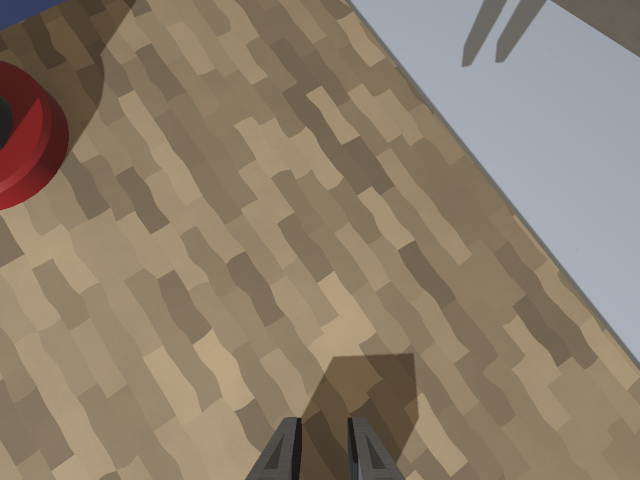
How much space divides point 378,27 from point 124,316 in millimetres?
255

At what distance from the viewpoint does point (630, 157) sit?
258mm

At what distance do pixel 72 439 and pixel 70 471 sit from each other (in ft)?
0.050

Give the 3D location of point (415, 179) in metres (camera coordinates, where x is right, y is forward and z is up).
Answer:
(0.062, 0.240, 0.039)

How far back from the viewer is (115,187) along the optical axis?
8.80 inches

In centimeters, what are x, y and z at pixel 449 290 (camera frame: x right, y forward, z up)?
(7.9, 22.6, -3.1)

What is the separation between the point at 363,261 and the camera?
0.226 m

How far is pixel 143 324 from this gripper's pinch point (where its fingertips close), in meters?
0.138

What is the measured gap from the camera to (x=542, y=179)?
0.249 meters

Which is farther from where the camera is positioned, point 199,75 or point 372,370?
point 199,75

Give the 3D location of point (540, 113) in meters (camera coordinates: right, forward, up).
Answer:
(0.156, 0.260, 0.089)

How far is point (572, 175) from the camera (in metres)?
0.252

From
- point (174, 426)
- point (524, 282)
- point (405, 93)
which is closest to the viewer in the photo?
point (174, 426)

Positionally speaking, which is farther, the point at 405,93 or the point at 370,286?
the point at 405,93

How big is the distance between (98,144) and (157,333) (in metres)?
0.123

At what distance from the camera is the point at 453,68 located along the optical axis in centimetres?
26.2

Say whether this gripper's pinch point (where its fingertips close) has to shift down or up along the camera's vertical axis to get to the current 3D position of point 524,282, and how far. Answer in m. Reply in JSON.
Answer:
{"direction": "up", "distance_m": 0.034}

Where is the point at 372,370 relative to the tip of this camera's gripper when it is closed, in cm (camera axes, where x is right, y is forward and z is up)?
(2.9, 9.7, -1.5)

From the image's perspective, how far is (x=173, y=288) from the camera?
0.701ft

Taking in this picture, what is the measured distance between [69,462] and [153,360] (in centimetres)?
6.3

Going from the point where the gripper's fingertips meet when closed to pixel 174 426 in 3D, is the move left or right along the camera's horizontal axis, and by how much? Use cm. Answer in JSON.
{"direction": "left", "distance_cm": 8.0}

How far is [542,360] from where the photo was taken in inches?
8.72

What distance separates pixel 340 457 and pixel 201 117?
21.9 cm

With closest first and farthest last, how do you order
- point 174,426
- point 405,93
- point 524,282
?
point 174,426 < point 524,282 < point 405,93

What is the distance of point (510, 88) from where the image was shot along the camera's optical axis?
0.262 metres

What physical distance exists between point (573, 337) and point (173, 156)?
271 mm
